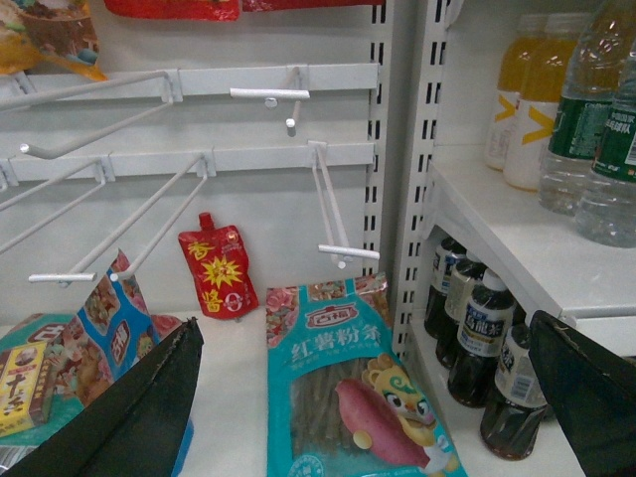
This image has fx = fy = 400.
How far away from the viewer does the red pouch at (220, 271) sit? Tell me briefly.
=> About 61.8cm from the camera.
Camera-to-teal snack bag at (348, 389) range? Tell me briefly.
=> Looks like 46.5cm.
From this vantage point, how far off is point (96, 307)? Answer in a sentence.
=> It's roughly 34.3cm from the lens.
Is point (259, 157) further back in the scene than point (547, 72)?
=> yep
